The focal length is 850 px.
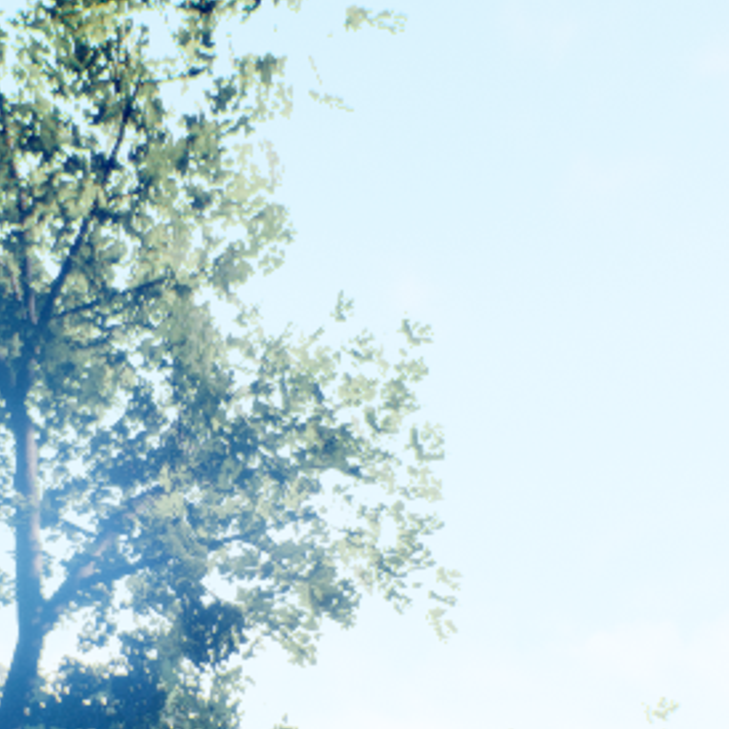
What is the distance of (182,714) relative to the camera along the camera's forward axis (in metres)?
62.8

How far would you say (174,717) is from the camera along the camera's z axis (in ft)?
203

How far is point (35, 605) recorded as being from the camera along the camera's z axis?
14.0 meters

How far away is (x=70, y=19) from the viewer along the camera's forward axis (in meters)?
14.2

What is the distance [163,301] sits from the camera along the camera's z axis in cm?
1376

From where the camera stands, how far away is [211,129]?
525 inches

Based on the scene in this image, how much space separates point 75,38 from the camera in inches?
567

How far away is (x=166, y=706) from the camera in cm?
6473

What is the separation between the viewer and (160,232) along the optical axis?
13.7m
